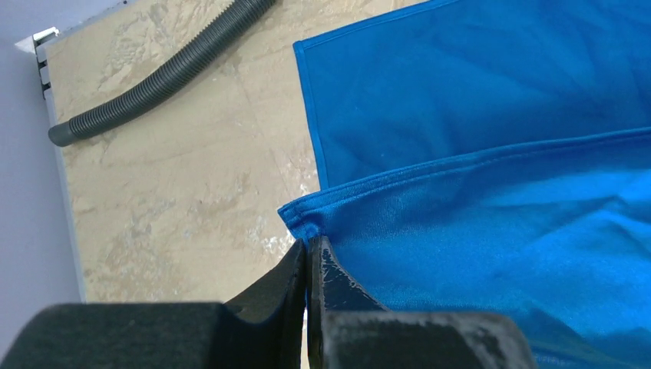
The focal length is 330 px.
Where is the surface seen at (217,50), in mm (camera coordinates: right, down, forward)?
(-103, -125, 299)

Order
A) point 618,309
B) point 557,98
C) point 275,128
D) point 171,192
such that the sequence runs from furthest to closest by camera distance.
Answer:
point 171,192 > point 275,128 > point 557,98 > point 618,309

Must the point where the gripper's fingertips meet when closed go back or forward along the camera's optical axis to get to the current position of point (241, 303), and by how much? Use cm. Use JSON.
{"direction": "back", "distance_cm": 7.0}

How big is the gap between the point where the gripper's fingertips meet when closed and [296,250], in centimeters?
2.2

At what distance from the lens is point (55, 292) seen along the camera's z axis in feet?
1.13

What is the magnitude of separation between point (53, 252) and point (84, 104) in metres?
0.16

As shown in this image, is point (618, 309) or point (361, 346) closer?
point (361, 346)

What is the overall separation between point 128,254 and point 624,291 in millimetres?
395

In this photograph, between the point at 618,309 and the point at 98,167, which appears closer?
the point at 618,309

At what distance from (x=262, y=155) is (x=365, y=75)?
0.373 feet

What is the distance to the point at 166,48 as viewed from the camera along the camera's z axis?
1.098 ft

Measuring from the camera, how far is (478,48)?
261mm

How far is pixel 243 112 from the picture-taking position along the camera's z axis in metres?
0.31

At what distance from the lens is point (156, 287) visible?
315mm

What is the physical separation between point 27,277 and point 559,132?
1.646ft

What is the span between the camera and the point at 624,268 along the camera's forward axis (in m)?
0.19

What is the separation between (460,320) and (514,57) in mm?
281

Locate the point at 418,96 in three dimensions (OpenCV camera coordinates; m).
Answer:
(0.072, -0.075, 0.270)

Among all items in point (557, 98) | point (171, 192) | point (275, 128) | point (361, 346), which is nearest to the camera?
point (361, 346)

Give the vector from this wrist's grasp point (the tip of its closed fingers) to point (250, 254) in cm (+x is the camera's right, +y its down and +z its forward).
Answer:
(-6.4, 3.4, 14.6)

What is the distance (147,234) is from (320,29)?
255mm

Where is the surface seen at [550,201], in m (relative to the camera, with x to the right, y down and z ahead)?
(0.128, 0.008, 0.190)

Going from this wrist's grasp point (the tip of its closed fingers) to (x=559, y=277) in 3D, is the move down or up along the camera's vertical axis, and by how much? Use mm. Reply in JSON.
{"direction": "down", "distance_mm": 28}

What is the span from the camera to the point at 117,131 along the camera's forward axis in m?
0.34

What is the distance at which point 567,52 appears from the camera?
0.805 ft

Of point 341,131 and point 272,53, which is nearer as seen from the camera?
point 341,131

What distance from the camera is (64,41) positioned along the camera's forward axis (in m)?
0.37
